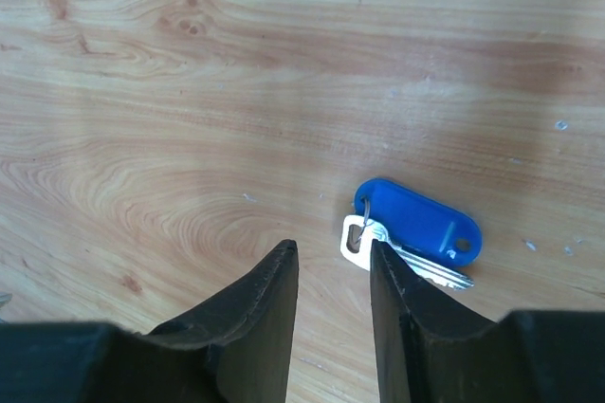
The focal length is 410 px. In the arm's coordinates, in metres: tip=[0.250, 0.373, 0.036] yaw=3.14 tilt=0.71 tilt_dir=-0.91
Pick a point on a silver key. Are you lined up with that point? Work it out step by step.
Silver key: at (355, 235)
Where the gripper would land, going straight down: (343, 230)
Gap right in the picture ≈ 0.006 m
Gap up in the picture ≈ -0.001 m
Picture right, in the arm's axes = (cos(yaw), sin(yaw)) = (cos(3.14), sin(3.14)) = (-1.000, 0.002)
Picture up, in the arm's axes = (-sin(yaw), cos(yaw)) = (-0.002, -1.000)
Move = gap right × picture right + gap up × picture up = 0.006 × (-1.000, 0.002) + (-0.001) × (-0.002, -1.000) = (-0.006, 0.001) m
Goal = tip + move = (0.250, 0.373) + (-0.006, 0.001) = (0.244, 0.374) m
Length of the move = √((-0.006)² + 0.001²) = 0.006 m
Lined up (within 0.02 m)? 0.006 < 0.02, so yes
